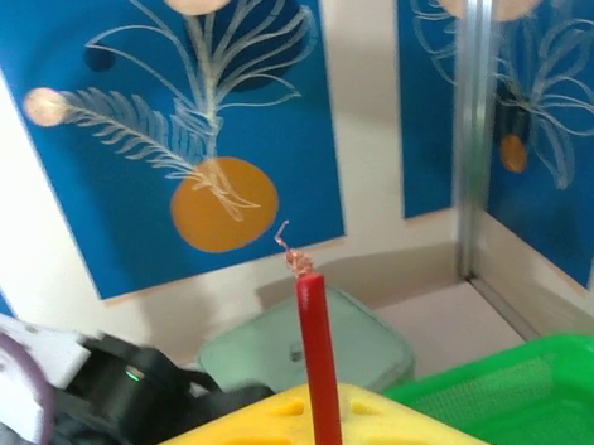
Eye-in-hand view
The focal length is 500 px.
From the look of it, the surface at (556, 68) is 0.617 meters from the camera.
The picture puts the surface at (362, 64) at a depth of 0.726 meters.
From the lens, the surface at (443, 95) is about 0.780 meters away.
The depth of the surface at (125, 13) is 0.623 meters.
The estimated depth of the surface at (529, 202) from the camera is 0.736 meters.
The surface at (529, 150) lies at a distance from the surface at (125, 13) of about 0.578 meters.
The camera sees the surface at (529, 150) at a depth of 0.708 meters.
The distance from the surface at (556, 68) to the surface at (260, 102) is 0.397 meters.
